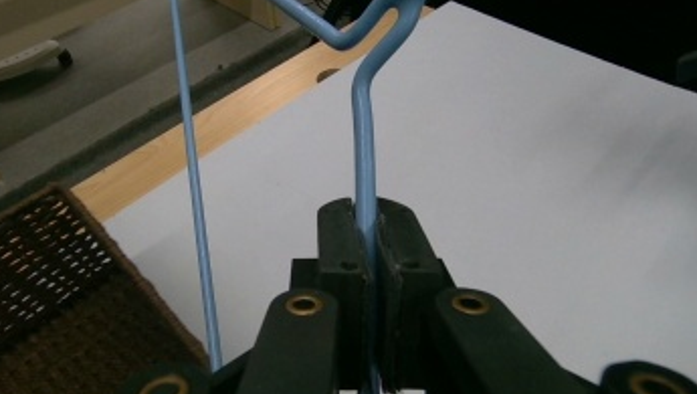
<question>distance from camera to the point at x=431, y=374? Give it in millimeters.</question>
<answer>approximately 78 millimeters</answer>
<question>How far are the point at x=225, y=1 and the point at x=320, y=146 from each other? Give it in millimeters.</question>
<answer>approximately 1630 millimeters</answer>
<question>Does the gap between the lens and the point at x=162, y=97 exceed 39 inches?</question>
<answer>yes</answer>
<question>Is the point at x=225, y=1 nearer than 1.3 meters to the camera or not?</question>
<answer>no</answer>
